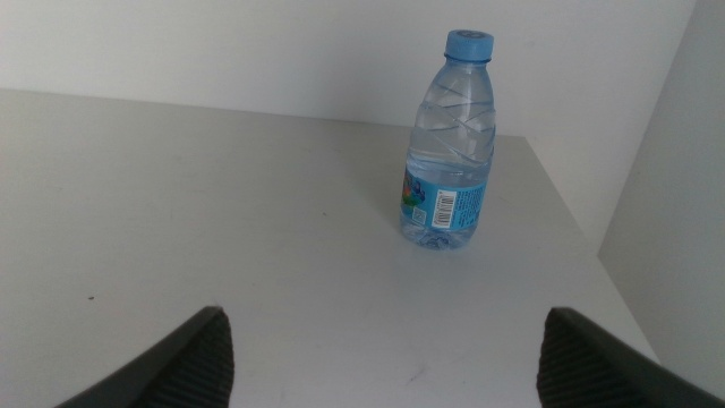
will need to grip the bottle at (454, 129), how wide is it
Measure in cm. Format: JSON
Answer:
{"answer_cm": 6.2}
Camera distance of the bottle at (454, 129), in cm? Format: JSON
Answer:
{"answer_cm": 37.2}
